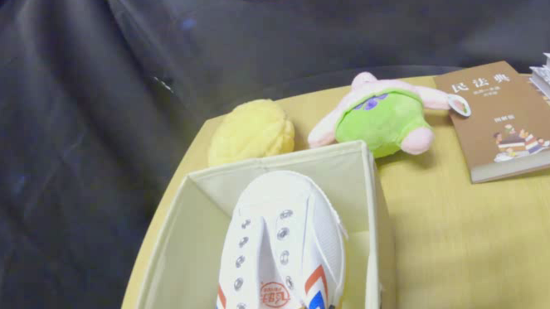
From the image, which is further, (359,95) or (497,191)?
(359,95)

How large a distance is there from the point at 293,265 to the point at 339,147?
12.4 centimetres

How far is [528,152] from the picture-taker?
0.239m

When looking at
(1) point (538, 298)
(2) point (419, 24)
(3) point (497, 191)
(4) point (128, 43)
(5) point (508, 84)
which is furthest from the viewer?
(4) point (128, 43)

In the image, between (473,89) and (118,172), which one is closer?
(473,89)

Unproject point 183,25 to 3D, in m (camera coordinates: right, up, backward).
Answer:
(-0.289, 0.460, -0.704)

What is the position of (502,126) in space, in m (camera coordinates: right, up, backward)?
(0.319, 0.068, -0.293)

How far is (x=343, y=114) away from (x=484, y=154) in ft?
0.694

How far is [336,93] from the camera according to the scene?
2.026 feet

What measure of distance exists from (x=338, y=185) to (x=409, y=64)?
23.25 inches

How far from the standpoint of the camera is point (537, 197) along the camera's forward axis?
235 mm

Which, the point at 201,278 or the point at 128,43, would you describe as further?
the point at 128,43

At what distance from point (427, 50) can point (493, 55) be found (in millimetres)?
189

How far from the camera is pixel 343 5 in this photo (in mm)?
580

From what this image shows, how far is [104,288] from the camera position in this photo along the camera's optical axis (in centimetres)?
55.7

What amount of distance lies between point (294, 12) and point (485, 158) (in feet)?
1.977

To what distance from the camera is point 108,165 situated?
731 millimetres

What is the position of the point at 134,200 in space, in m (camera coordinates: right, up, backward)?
(-0.458, -0.144, -0.787)

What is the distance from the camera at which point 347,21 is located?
2.011 feet

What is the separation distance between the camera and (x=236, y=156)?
44.4cm

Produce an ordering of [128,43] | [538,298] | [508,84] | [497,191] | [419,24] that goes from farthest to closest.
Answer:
[128,43] → [419,24] → [508,84] → [497,191] → [538,298]

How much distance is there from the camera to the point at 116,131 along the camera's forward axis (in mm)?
776

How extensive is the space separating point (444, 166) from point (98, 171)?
0.852m
